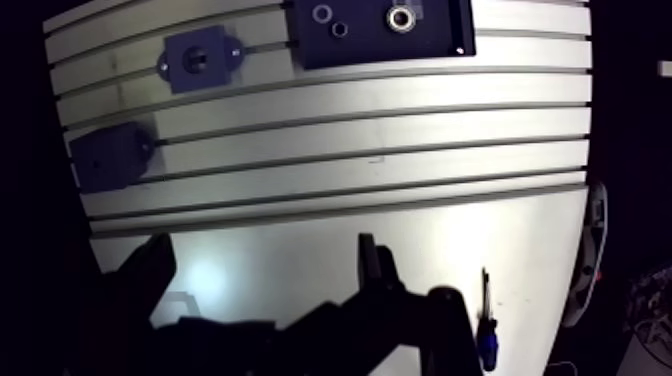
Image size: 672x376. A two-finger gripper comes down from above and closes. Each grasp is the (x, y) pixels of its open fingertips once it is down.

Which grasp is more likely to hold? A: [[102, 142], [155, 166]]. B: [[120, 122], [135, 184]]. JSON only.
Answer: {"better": "B", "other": "finger_hits_object"}

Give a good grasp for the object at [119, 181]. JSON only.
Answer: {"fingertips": [[107, 125], [136, 184]]}

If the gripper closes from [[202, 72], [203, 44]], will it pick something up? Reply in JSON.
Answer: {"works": false, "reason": "too_narrow"}

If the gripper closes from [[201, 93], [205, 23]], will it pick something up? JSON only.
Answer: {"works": true}

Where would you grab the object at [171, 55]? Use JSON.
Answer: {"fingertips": [[203, 23], [213, 91]]}

